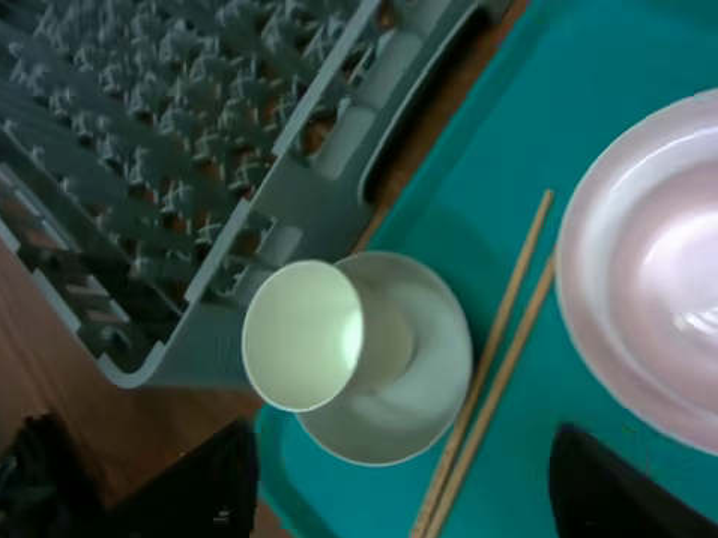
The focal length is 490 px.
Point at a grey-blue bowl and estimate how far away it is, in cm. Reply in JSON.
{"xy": [421, 398], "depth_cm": 30.5}
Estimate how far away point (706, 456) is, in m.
0.24
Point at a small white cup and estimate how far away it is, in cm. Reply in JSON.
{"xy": [304, 334], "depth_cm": 25.2}
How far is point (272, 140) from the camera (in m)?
0.39
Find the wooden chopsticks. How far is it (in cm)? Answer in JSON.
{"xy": [503, 361], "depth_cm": 28.9}
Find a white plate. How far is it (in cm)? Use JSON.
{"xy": [594, 368], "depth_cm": 25.0}
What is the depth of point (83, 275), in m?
0.34
